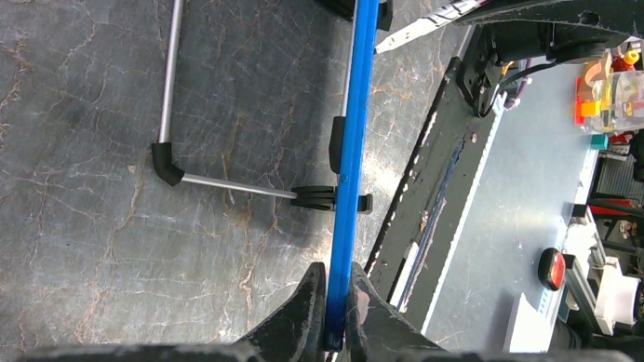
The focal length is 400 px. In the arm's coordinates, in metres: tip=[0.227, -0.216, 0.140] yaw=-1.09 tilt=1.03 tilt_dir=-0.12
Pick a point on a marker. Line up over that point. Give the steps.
Marker: pixel (393, 43)
Spot straight below the gripper: (187, 237)
Offset right in the picture ~ 0.103 m
Offset up in the picture ~ 0.119 m
Picture right, in the arm's axes = (cos(yaw), sin(yaw)) = (cos(-1.09), sin(-1.09)) = (0.462, -0.887)
Picture up, in the arm's axes = (-sin(yaw), cos(yaw)) = (0.887, 0.462)
Move = offset right * picture right + offset up * picture up = 0.103 * (0.462, -0.887) + 0.119 * (0.887, 0.462) = (0.153, -0.036) m
Goal = tip + move = (0.227, -0.216) + (0.153, -0.036) = (0.380, -0.252) m
Length of the move = sqrt(0.153**2 + (-0.036)**2) = 0.157 m
Lined up before the move (within 0.02 m)? 0.157 >= 0.02, so no
